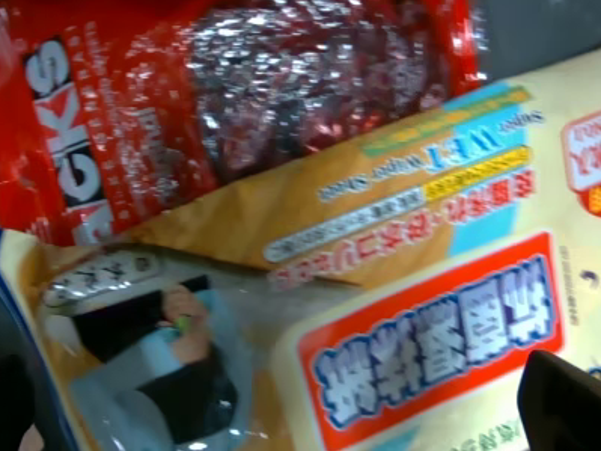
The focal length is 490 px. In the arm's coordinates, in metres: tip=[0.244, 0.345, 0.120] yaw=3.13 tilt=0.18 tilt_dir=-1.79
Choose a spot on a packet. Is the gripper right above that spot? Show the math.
Packet: pixel (311, 325)
Spot straight below the gripper: (268, 303)
Error right in the picture: about 0.011 m
Error up in the picture: about -0.007 m
Picture right, in the arm's axes = (cos(yaw), sin(yaw)) = (cos(3.13), sin(3.13)) = (-1.000, 0.012)
Picture up, in the arm's axes = (-sin(yaw), cos(yaw)) = (-0.012, -1.000)
Move = error right * picture right + error up * picture up = 0.011 * (-1.000, 0.012) + (-0.007) * (-0.012, -1.000) = (-0.011, 0.007) m
Goal = tip + move = (0.244, 0.345) + (-0.011, 0.007) = (0.233, 0.352) m
Distance to move = sqrt((-0.011)^2 + 0.007^2) = 0.013 m
Lined up (within 0.02 m)? 0.013 < 0.02, so yes
